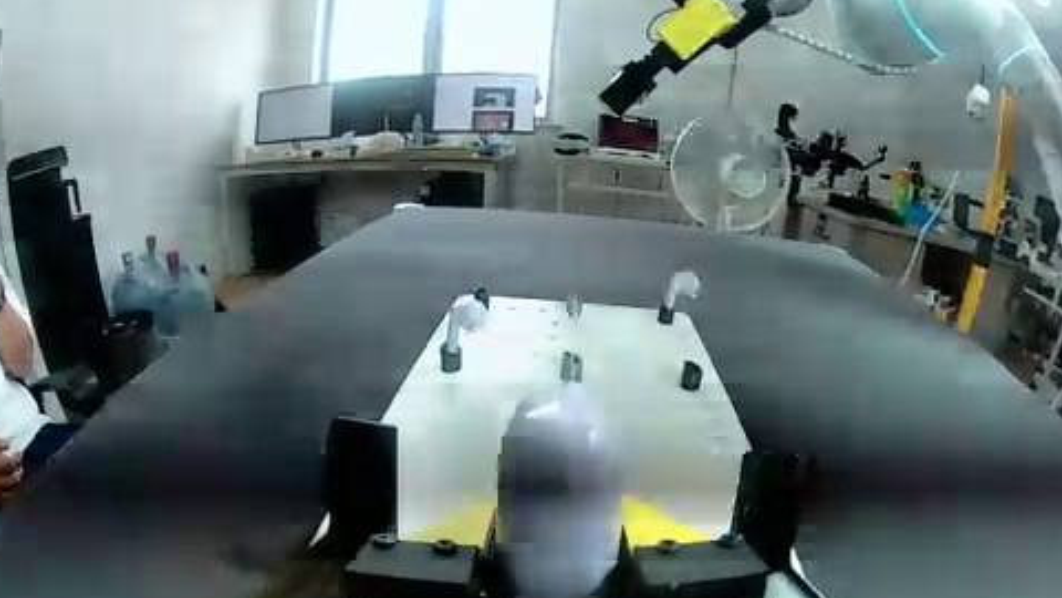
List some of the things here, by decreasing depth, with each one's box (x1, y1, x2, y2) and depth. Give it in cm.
- computer monitor: [597, 113, 659, 155]; 231.8 cm
- computer monitor: [427, 73, 540, 135]; 230.3 cm
- computer monitor: [332, 75, 436, 135]; 230.0 cm
- computer monitor: [254, 84, 332, 146]; 229.4 cm
- plastic water bottle: [175, 266, 212, 334]; 140.5 cm
- plastic water bottle: [153, 252, 179, 343]; 136.9 cm
- white electric fan: [670, 111, 790, 233]; 101.9 cm
- white board: [383, 297, 748, 536]; 18.8 cm

